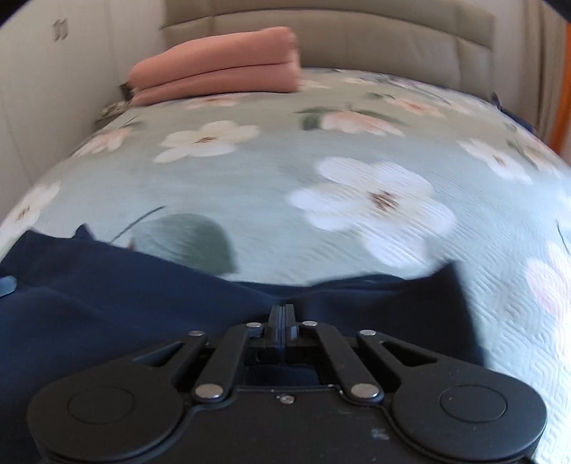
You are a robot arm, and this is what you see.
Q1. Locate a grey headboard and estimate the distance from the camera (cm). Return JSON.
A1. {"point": [375, 39], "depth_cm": 97.6}

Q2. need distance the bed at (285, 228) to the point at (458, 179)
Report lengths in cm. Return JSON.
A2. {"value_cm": 31.4}

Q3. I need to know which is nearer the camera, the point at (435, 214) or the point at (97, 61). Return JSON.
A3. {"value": "point at (435, 214)"}

